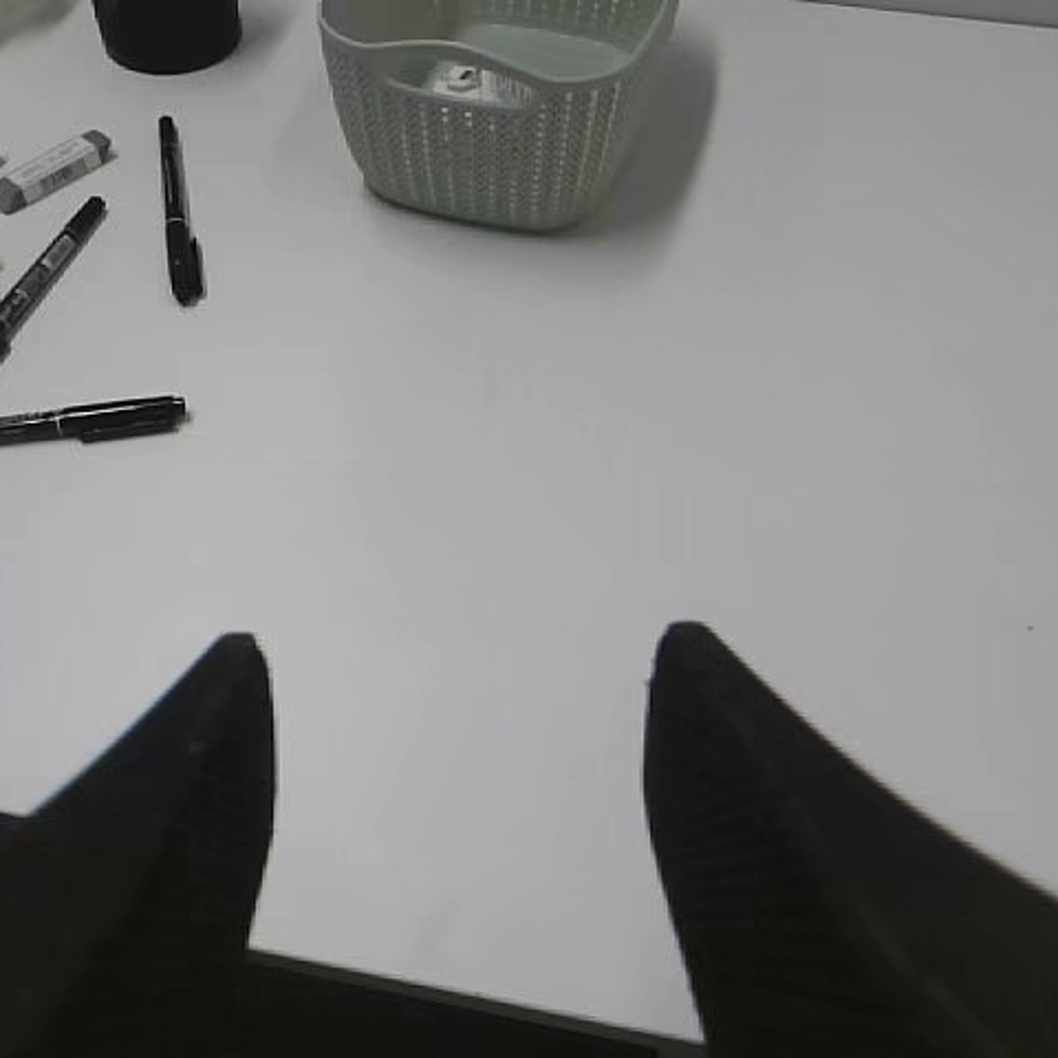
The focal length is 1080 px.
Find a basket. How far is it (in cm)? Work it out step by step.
Location: (488, 111)
Endpoints: (340, 115), (642, 115)
Apparent span = 642 − 340 = 302 px
Real span ≈ 13.6 cm
Distance from the camera = focal length × real span / apparent span = 1080 × 13.6 / 302 = 48.6 cm
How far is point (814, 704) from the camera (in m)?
0.365
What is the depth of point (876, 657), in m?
0.376
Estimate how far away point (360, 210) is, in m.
0.526
